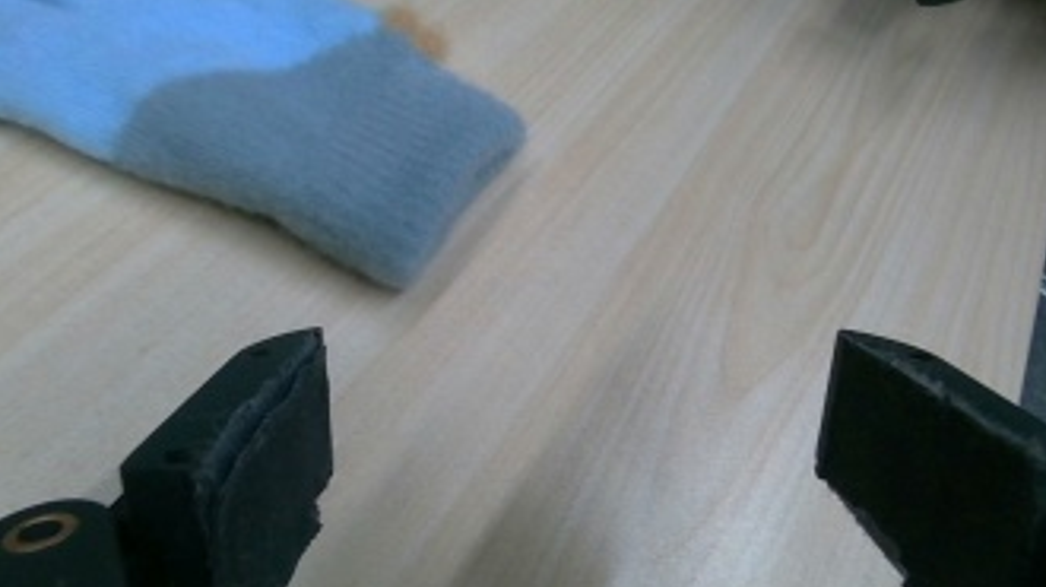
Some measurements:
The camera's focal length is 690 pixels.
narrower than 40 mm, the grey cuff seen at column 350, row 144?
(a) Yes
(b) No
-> (b) No
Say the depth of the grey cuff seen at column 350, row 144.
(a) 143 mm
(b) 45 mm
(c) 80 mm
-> (a) 143 mm
